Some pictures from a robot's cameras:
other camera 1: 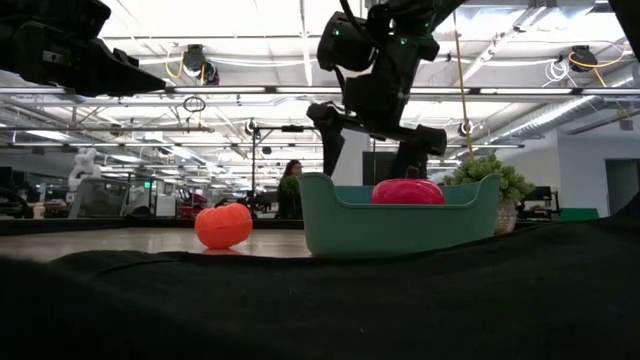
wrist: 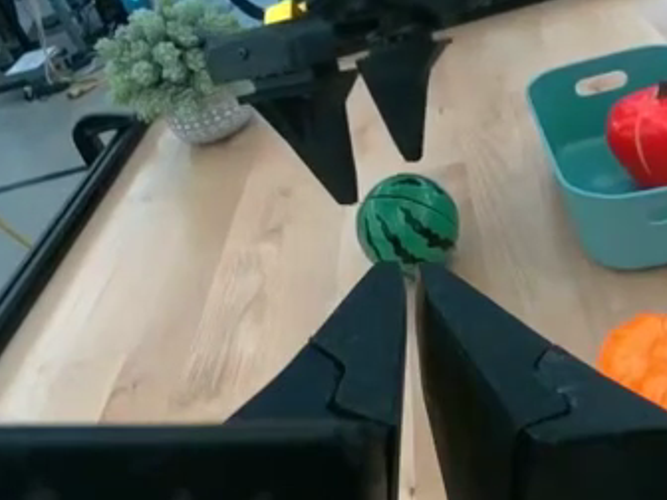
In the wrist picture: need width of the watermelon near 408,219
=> 2.3 inches.
